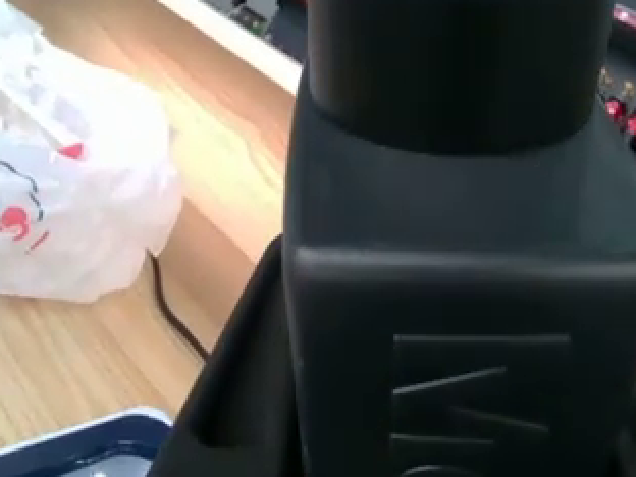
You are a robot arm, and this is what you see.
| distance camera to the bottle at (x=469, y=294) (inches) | 2.4 |
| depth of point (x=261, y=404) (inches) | 3.3 |
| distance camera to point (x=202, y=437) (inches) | 3.1 |
